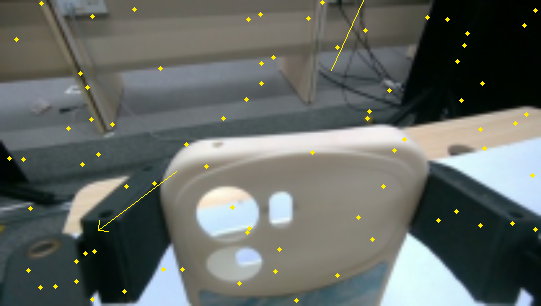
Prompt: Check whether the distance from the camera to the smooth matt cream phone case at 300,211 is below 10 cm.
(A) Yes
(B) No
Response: A

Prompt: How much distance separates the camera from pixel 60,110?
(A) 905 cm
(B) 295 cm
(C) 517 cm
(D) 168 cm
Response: D

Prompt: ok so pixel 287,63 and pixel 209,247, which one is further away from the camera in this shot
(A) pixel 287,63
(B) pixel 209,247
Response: A

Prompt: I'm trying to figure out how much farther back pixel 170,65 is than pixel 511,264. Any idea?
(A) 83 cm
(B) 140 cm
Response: B

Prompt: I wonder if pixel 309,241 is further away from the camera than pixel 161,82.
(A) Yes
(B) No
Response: B

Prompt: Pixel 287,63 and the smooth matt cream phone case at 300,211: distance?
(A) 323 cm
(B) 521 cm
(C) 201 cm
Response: C

